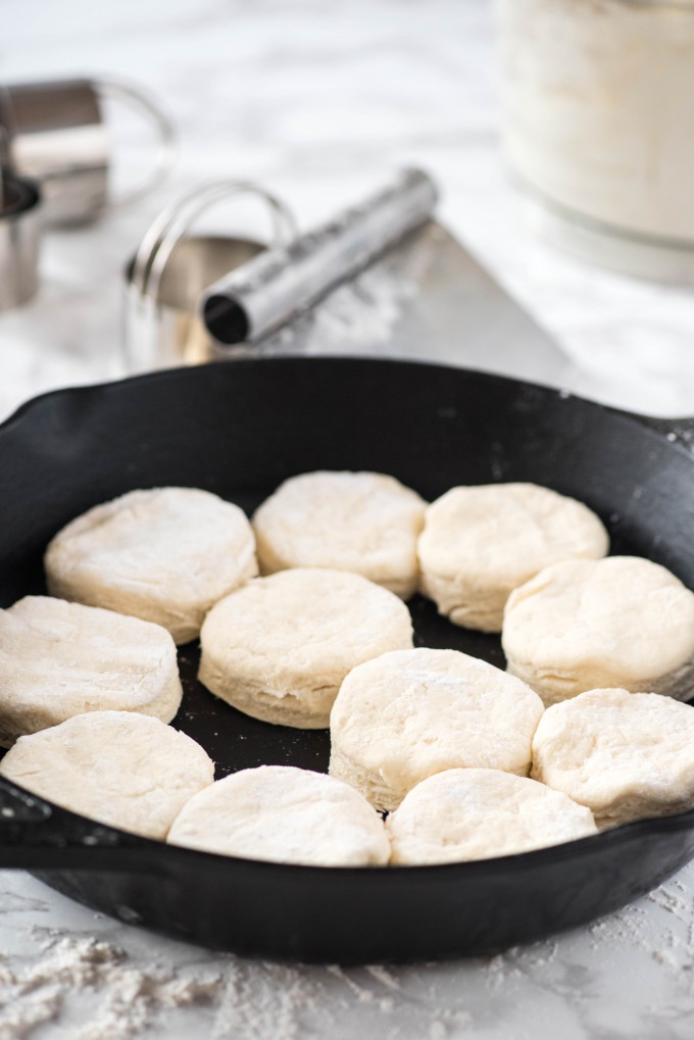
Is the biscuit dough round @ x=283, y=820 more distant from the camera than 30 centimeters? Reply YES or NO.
YES

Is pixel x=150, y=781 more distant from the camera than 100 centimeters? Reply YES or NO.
NO

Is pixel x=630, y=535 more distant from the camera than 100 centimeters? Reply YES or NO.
NO

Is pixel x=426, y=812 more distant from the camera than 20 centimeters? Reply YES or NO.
YES

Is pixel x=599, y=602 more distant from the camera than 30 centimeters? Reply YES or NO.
YES

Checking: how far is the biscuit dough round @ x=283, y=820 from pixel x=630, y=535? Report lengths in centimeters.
20.7 centimeters

